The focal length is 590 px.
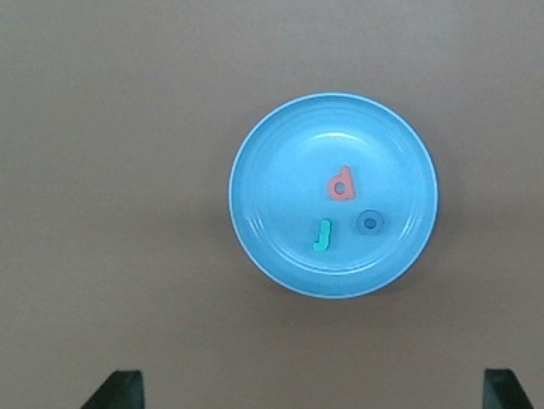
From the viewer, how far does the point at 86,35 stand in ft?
1.926

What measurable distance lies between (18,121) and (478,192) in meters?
0.462

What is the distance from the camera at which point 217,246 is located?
1.988 ft

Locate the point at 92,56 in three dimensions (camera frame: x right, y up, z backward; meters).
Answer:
(-0.174, 0.146, -0.590)

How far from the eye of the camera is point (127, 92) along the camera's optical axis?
591 mm

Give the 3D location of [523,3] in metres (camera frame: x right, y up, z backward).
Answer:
(0.238, 0.190, -0.516)

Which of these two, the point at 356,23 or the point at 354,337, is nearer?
the point at 356,23

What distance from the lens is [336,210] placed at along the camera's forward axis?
574 millimetres

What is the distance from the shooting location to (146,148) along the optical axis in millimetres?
599

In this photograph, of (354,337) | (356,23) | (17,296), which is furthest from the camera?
(17,296)

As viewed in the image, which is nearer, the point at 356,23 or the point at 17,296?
the point at 356,23

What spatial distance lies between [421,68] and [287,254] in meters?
0.224

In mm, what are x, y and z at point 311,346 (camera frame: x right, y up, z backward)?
(42, -144, -610)

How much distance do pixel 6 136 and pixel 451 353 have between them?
0.499m

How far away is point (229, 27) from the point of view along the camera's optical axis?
56.4cm

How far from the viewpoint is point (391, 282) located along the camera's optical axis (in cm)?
55.8

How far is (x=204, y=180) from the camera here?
1.954 feet

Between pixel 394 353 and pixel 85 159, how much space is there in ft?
1.209

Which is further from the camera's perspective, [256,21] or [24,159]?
[24,159]

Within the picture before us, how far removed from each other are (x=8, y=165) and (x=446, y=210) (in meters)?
0.442

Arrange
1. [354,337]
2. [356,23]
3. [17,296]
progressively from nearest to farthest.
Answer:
[356,23], [354,337], [17,296]

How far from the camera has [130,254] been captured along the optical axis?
622 mm

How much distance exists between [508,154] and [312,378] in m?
0.302
